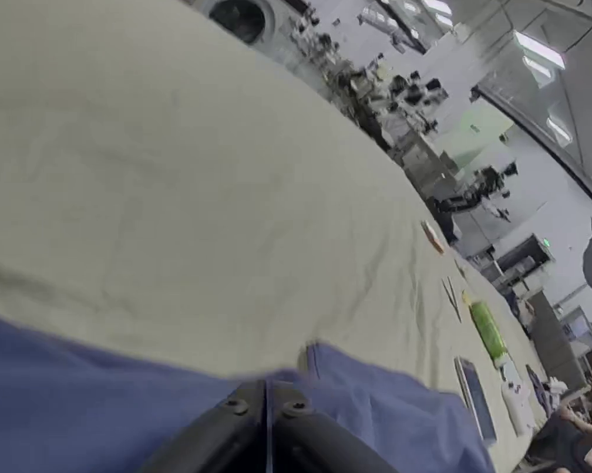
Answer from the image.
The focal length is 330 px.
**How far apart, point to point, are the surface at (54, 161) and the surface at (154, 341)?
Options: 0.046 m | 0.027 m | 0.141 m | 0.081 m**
0.141 m

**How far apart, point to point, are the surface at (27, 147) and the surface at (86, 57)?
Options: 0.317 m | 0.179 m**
0.179 m

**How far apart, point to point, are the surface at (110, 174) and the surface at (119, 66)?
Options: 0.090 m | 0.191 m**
0.191 m

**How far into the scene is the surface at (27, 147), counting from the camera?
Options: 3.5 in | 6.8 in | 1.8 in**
6.8 in

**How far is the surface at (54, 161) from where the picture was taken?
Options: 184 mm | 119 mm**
184 mm

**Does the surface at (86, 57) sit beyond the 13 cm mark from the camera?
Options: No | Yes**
Yes

